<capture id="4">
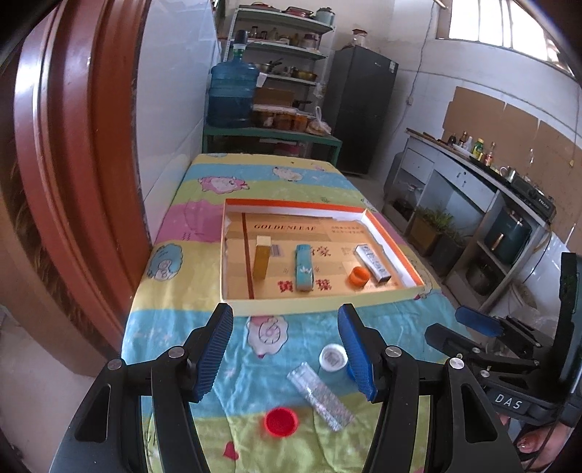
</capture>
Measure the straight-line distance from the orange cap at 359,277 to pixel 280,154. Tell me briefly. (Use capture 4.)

It's about 172.6 cm.

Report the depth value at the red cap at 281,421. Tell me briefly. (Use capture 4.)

About 16.4 cm.

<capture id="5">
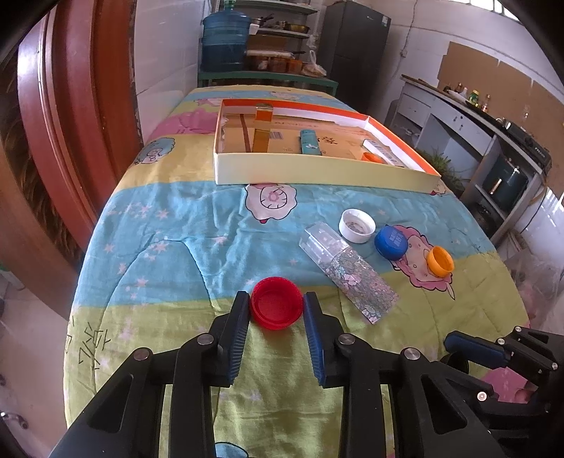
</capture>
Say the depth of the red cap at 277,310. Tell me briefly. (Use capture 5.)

Looks like 12.1 cm.

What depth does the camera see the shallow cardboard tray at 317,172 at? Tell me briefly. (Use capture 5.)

Its depth is about 20.8 cm.

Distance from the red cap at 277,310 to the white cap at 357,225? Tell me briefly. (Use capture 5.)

My estimate is 10.6 cm.

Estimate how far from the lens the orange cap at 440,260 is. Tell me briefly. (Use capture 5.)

The orange cap at 440,260 sits about 16.9 cm away.

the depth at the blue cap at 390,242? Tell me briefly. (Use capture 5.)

It's roughly 16.3 cm from the lens.

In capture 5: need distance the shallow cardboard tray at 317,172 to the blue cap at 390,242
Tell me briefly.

I get 9.9 cm.

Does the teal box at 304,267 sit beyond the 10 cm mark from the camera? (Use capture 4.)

yes

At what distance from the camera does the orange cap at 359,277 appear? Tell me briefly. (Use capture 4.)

33.7 cm or so.

